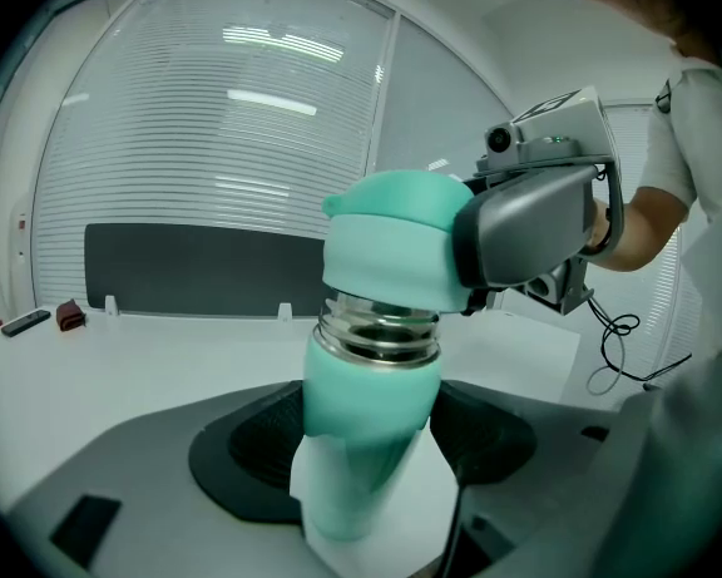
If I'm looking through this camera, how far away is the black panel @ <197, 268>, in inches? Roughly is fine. 17 inches
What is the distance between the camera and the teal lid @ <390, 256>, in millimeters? 49 millimeters
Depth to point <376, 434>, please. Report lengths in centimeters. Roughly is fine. 6 centimeters
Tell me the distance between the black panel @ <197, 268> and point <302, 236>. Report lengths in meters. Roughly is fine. 0.31 meters
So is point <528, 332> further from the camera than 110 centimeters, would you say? no
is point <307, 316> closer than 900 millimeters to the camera yes
